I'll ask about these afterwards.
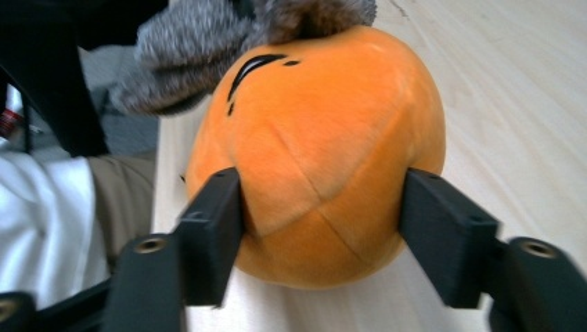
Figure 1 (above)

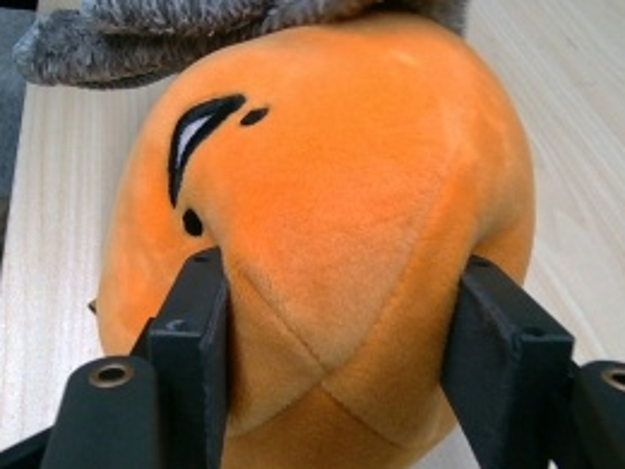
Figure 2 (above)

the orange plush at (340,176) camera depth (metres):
0.08
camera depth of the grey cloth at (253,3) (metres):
0.14
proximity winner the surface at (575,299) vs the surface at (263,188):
surface at (263,188)
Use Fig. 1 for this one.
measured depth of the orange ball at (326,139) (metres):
0.09
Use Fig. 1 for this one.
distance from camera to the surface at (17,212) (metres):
0.22
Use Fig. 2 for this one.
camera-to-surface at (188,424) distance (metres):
0.07
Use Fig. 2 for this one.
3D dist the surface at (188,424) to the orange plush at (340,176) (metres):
0.04
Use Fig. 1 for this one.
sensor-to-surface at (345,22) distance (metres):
0.12
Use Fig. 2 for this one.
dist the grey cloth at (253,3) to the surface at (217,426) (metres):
0.11
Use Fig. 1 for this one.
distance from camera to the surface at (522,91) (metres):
0.25
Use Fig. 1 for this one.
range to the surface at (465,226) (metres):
0.07
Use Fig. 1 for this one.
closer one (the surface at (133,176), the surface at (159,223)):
surface at (159,223)
